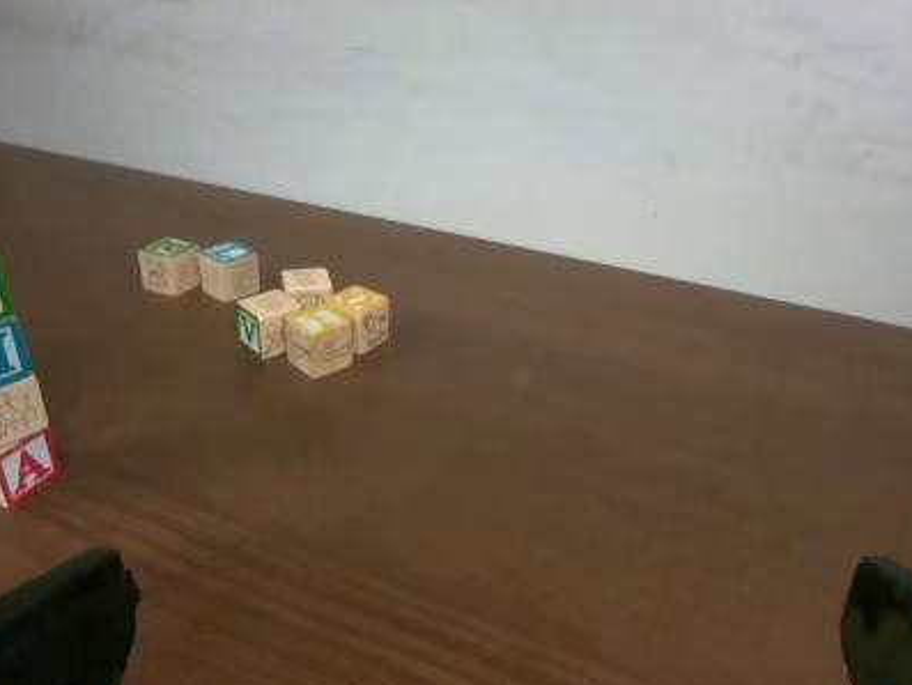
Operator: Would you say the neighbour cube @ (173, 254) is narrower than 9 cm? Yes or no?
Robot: Yes.
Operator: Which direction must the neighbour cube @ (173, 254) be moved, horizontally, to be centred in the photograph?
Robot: right
